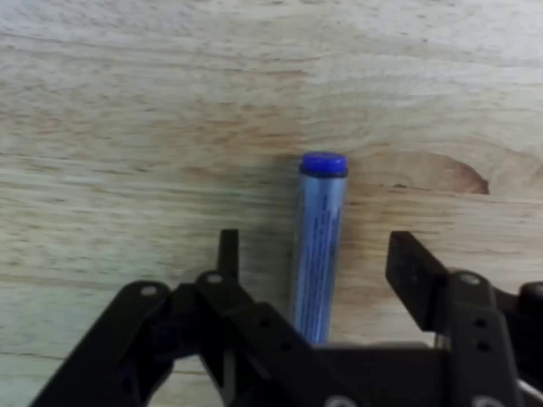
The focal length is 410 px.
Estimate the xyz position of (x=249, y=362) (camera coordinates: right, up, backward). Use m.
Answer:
(-0.005, -0.034, -0.087)

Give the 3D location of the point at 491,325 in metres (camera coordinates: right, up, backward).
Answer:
(0.050, -0.028, -0.098)

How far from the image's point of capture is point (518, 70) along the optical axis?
0.548 feet

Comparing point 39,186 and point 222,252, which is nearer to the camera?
point 222,252

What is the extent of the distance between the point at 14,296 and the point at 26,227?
35mm

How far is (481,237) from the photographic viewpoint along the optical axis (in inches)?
7.38

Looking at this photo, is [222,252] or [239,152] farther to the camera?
[239,152]

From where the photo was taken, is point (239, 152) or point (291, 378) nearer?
point (291, 378)

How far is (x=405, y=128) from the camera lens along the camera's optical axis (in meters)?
0.170

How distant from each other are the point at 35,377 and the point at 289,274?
0.133 m

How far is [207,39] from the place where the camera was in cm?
15.4

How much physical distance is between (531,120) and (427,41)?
0.054 meters

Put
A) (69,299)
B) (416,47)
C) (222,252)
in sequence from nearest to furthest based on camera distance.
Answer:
(222,252) → (416,47) → (69,299)

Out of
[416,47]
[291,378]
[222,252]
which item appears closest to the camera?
[291,378]

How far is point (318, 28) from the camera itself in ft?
0.513

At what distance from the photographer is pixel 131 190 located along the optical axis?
169 mm

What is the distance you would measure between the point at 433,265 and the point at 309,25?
0.096m

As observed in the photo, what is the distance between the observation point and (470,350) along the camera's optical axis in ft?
0.292

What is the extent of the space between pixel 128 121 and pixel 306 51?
0.074 meters

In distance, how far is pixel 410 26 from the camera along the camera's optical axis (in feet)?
0.522

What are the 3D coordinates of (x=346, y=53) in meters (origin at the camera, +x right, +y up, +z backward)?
(0.028, 0.057, -0.160)

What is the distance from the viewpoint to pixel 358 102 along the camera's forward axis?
16.6cm

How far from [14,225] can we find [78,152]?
4.4 centimetres
